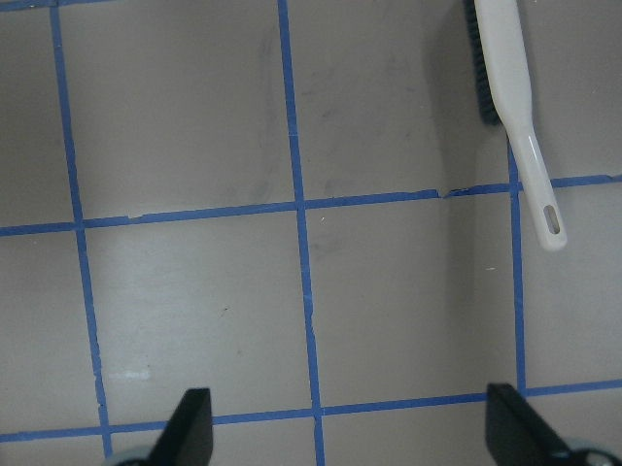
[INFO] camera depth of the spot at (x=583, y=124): 49.6 cm.
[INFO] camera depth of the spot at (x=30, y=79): 47.8 cm.
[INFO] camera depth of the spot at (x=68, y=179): 49.0 cm.
